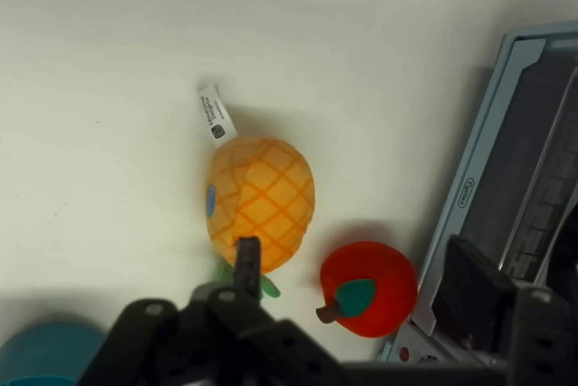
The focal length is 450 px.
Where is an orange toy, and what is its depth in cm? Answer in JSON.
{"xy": [265, 192], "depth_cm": 26.0}
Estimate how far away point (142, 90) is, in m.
0.329
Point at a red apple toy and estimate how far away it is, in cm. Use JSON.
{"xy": [365, 286], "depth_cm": 32.8}
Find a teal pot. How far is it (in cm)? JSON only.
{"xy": [43, 353], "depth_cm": 31.8}
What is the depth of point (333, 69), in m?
0.358
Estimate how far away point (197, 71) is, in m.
0.334
